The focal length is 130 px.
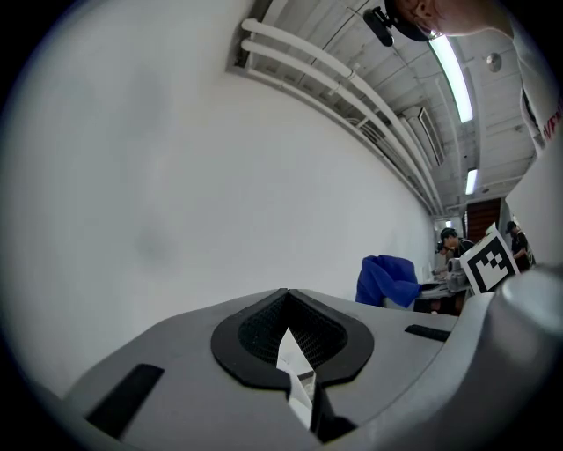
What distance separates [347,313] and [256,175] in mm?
806

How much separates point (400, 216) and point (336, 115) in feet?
5.702

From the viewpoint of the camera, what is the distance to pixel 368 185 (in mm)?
1317

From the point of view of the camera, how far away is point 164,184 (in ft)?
1.733

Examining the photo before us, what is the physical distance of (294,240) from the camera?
83.6 centimetres

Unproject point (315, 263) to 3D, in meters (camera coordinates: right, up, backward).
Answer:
(0.221, -0.269, -0.894)

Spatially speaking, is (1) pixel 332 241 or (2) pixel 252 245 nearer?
(2) pixel 252 245

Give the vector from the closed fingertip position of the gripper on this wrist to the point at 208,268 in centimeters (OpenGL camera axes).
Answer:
(-39.2, -16.5, -49.7)

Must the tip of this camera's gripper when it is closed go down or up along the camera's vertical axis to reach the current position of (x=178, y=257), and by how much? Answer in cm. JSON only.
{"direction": "down", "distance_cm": 10.6}

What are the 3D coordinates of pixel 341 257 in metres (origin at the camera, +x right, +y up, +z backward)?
(0.472, -0.263, -1.015)

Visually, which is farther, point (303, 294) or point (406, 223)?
point (406, 223)

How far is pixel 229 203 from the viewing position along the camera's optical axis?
0.682 metres

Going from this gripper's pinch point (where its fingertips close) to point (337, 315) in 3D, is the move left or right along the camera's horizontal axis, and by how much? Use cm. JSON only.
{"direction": "right", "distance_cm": 2.3}

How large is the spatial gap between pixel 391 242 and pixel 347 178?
1108 millimetres

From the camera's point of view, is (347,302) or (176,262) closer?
(347,302)

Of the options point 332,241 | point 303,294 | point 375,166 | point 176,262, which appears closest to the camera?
point 303,294

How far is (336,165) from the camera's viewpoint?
1.106m

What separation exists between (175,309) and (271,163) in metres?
1.017

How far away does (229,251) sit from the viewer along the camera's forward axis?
662 millimetres

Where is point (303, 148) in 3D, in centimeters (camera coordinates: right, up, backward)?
(15.2, 60.3, -95.2)

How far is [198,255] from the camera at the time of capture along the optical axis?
23.31 inches

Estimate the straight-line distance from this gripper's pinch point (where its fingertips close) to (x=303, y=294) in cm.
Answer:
1.7

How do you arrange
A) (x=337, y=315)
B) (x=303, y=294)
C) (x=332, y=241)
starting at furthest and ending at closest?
(x=332, y=241)
(x=303, y=294)
(x=337, y=315)

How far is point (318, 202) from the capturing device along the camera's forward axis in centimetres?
95.6

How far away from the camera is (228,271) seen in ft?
2.127

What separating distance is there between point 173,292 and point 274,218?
692mm

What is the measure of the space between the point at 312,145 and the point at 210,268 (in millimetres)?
1145
